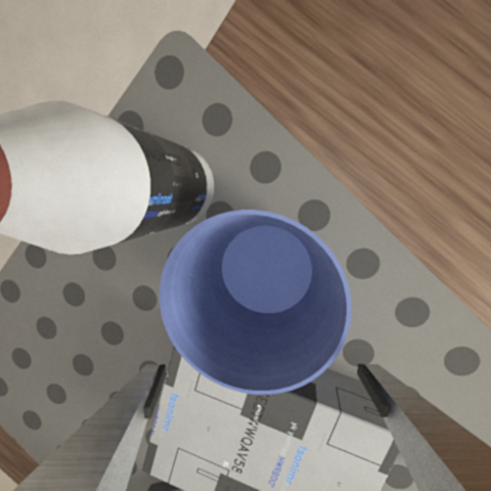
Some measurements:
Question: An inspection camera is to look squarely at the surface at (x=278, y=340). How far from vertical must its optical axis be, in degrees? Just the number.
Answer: 78

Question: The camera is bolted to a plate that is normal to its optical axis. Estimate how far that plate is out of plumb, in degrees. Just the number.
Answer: 75

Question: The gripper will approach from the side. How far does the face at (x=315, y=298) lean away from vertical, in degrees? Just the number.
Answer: 13

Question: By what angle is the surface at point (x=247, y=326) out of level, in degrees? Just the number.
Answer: 77

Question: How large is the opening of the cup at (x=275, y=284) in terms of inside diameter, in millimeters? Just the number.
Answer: 87

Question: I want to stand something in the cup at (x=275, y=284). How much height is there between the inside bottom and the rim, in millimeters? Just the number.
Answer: 66

